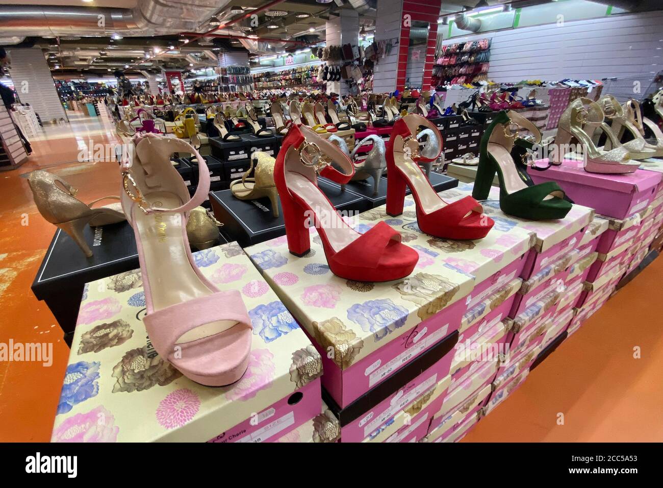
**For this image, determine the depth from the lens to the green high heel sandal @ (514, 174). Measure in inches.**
~24.2 in

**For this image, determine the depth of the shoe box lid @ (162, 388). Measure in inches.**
~11.3 in

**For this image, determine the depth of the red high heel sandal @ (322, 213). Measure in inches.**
~17.7 in

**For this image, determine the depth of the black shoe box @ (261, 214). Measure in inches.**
~22.1 in

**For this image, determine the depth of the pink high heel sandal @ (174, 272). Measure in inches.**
~14.4 in

